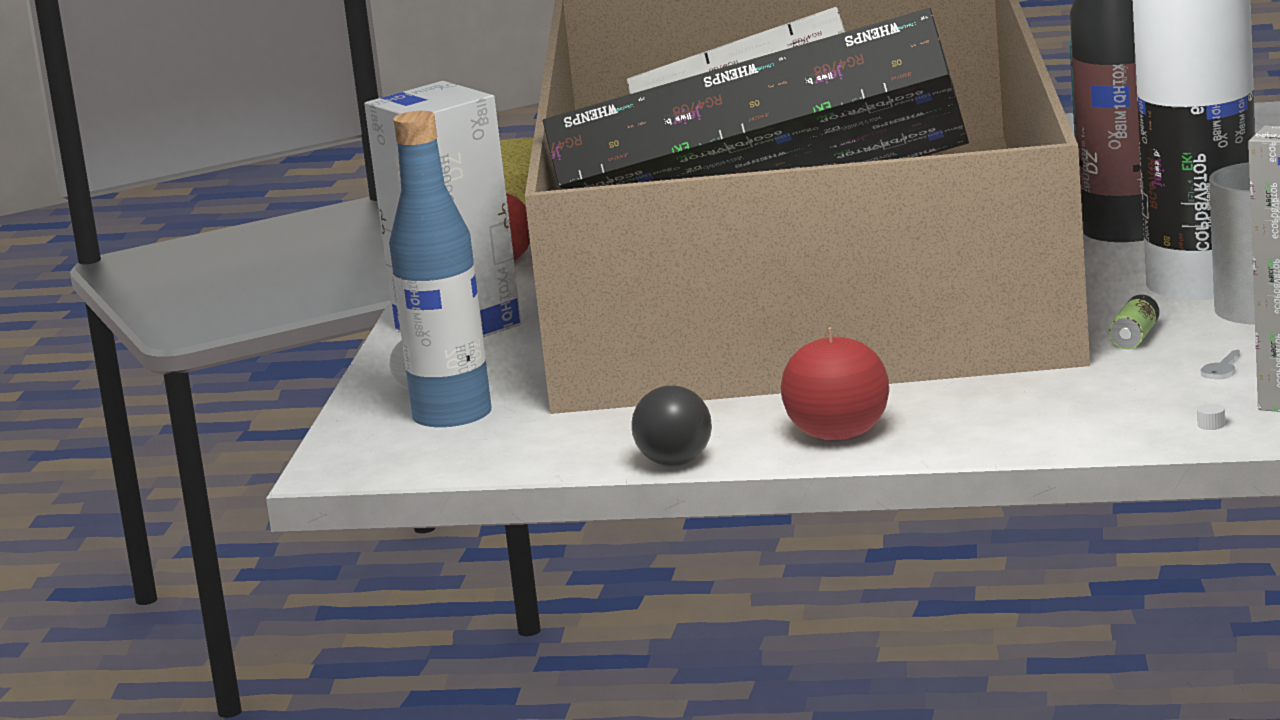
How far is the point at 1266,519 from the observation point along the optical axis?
156.37 inches

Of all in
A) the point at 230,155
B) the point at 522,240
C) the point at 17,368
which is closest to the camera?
the point at 522,240

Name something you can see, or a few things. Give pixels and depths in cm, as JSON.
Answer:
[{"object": "box", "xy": [773, 112], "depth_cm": 238.6}, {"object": "cap", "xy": [1211, 416], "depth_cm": 220.8}]

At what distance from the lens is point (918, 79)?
237.1 centimetres

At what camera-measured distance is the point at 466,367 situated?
2353 mm

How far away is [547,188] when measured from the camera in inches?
96.42

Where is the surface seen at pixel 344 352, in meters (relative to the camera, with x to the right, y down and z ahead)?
(-0.454, -0.012, 4.899)

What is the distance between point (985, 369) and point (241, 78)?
1785 mm

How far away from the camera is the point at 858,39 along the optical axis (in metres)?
2.385

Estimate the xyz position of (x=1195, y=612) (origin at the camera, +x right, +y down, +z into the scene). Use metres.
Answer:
(0.652, 0.296, 3.743)

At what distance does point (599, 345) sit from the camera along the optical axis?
2.349 m

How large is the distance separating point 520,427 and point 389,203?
0.895 ft

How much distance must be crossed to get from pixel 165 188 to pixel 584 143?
353.6 cm

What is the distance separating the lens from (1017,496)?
2191 millimetres

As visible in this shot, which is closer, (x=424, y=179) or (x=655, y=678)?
(x=424, y=179)

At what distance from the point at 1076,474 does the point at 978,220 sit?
229 millimetres

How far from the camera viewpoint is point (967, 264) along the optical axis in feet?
7.624

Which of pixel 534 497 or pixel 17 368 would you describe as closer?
pixel 534 497
